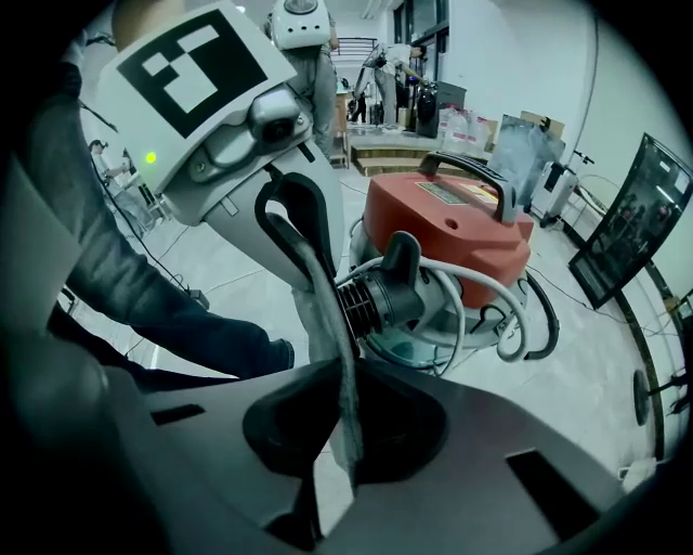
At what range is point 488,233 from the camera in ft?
0.384

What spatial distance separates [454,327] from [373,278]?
0.115 meters

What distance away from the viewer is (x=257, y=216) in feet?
0.304

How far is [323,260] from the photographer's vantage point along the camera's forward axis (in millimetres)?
137

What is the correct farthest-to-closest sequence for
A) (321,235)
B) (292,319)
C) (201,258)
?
(201,258) → (292,319) → (321,235)

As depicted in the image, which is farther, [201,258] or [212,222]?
[201,258]

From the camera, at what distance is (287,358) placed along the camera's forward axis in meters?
0.427

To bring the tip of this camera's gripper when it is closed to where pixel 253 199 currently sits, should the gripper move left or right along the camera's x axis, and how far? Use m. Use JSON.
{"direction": "left", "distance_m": 0.054}

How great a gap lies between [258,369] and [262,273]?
1.516ft

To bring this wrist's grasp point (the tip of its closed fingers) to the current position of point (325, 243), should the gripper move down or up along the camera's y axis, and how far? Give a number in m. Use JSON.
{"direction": "up", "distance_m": 0.082}

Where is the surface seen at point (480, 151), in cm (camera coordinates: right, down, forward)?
(174.8, -172.6, 150.2)

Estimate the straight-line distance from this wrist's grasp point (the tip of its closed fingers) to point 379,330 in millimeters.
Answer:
46

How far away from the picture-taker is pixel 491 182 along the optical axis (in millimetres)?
117

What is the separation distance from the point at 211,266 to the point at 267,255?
0.974 meters

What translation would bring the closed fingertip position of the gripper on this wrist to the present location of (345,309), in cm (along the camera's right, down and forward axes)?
(0.3, -2.7, 2.7)

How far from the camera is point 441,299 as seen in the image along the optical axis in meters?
0.139

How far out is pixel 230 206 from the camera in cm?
8.0

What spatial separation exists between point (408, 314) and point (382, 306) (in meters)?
0.027

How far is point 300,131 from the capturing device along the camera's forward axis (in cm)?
8.5

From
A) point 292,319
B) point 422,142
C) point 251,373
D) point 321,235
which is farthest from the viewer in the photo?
point 422,142

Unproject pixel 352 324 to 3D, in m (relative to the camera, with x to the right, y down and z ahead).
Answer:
(0.001, 0.040, 0.137)

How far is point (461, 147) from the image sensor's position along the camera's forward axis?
1503mm

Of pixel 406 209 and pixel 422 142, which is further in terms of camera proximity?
pixel 422 142

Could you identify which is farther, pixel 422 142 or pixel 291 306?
pixel 422 142

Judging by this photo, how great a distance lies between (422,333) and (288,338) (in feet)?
1.551

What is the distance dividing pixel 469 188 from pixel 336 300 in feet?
0.807

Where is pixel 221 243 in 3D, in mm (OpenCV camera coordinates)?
(-837, -229, 875)
